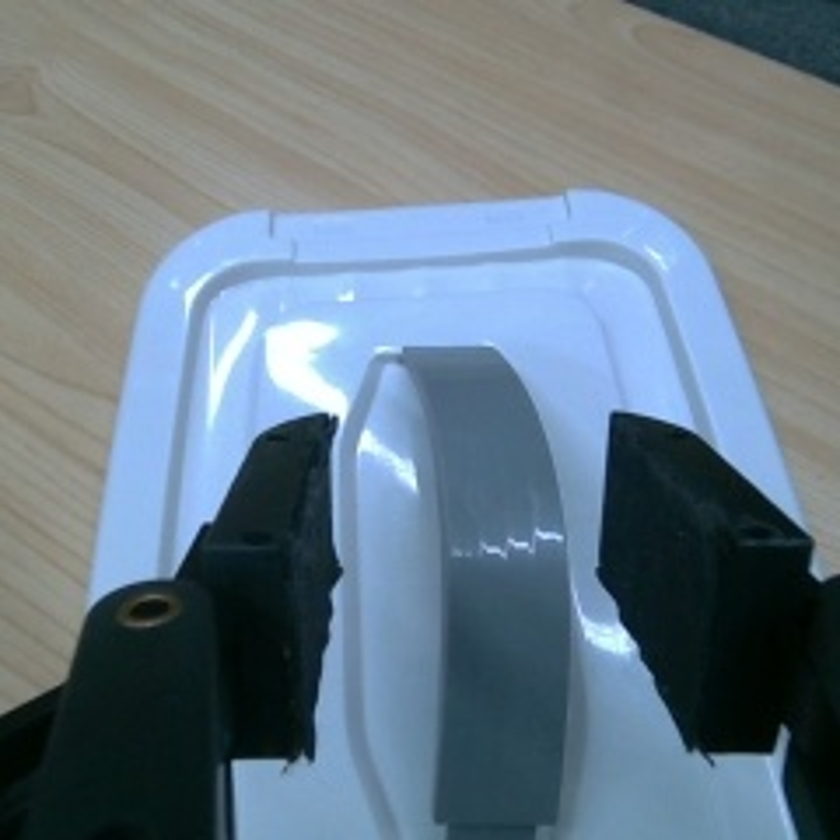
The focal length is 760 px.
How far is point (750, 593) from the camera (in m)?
0.071
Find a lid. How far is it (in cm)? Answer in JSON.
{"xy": [194, 334], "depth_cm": 21.6}
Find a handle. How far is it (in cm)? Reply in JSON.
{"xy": [460, 393], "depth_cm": 16.5}
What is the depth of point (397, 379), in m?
0.207
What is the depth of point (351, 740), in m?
0.162
